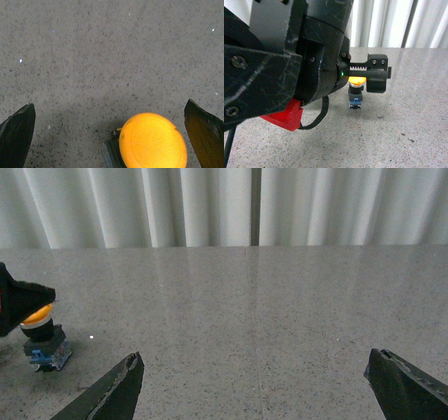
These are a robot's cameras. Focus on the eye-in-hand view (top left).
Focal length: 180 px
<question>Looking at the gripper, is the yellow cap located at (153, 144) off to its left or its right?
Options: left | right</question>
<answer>right</answer>
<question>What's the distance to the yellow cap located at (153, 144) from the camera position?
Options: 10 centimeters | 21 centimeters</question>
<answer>10 centimeters</answer>
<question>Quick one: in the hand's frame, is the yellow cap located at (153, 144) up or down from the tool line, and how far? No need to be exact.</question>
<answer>Down: 2 centimeters.</answer>
